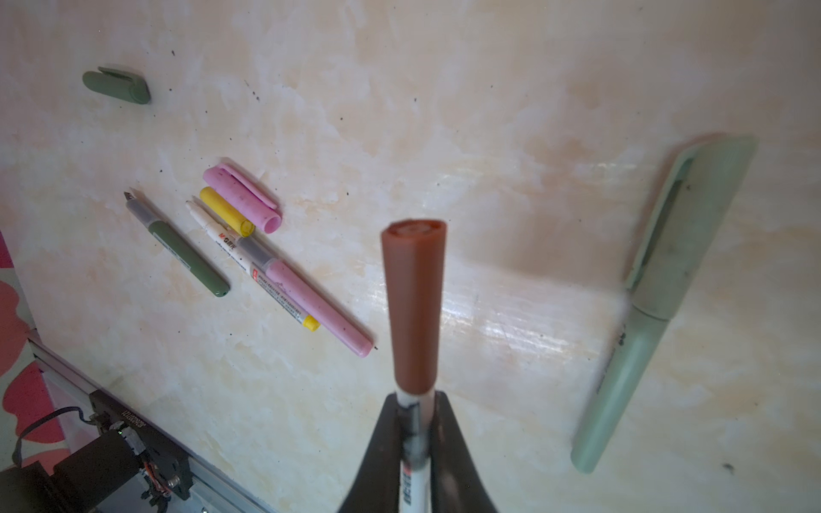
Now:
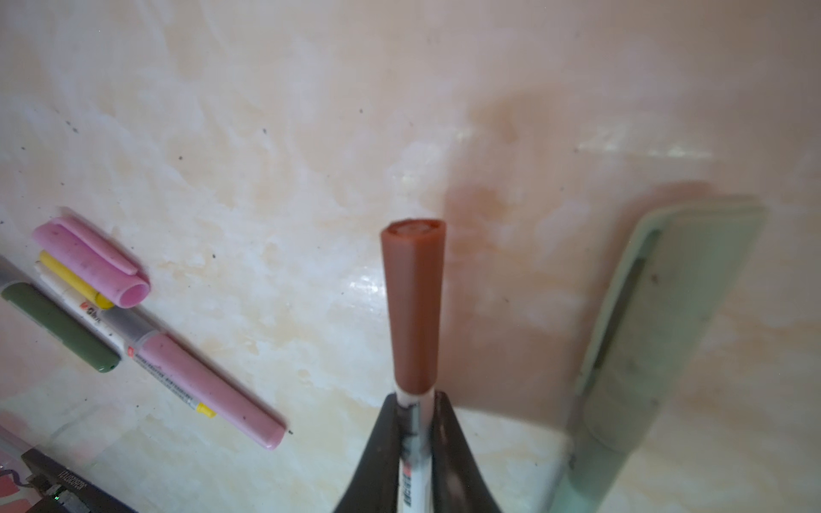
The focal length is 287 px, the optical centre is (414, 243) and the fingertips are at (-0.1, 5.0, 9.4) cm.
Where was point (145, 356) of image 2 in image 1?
[270, 275]
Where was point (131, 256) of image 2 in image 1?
[272, 196]
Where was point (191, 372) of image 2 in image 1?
[304, 291]
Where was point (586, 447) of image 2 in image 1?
[636, 322]
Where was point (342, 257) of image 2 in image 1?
[455, 191]
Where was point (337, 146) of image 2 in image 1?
[468, 110]
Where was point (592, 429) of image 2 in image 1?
[640, 306]
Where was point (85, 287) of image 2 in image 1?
[234, 217]
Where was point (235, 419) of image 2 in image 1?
[336, 329]
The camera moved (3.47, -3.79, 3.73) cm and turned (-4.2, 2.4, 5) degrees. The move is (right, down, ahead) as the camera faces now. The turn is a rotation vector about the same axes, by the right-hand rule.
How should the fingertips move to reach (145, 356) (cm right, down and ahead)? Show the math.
Same point in image 1: (270, 275)
Lens distortion: small
Corrected for the turn = (270, 275) rotated by (4.2, -2.4, -5) degrees = (258, 267)
Shift in x = 258 - 145 = 113 px
Pixels from centre = 258 - 414 = -156 px
Depth = (focal length * move right - pixels from centre * move ahead) / shift = (287 * 3.47 - (-156) * 3.73) / 113 = (995.89 - (-581.88)) / 113 = 1577.77 / 113 = 14.0 cm
Right of the camera: about -13.2 cm
Down from the camera: about 5.2 cm
Offset = (right, down, depth) - fingertips = (-13.2, 5.2, 14.0) - (-0.1, 5.0, 9.4) = (-13.1, 0.2, 4.6) cm
Would the fingertips close on that exact spot? no
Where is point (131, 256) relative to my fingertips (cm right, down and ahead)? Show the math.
Same point in image 1: (272, 196)
Lens distortion: small
Corrected for the turn = (272, 196) rotated by (4.2, -2.4, -5) degrees = (250, 186)
Shift in x = 250 - 131 = 119 px
Pixels from centre = 250 - 414 = -164 px
Depth = (focal length * move right - pixels from centre * move ahead) / shift = (287 * 3.47 - (-164) * 3.73) / 119 = (995.89 - (-611.72)) / 119 = 1607.61 / 119 = 13.5 cm
Right of the camera = (x - centre x) * depth / focal length = (131 - 414) * 13.5 / 287 = -13.3 cm
Down from the camera = (y - centre y) * depth / focal length = (256 - 243) * 13.5 / 287 = 0.6 cm
Offset = (right, down, depth) - fingertips = (-13.3, 0.6, 13.5) - (-0.1, 5.0, 9.4) = (-13.2, -4.4, 4.1) cm
Would the fingertips close on that exact spot? no
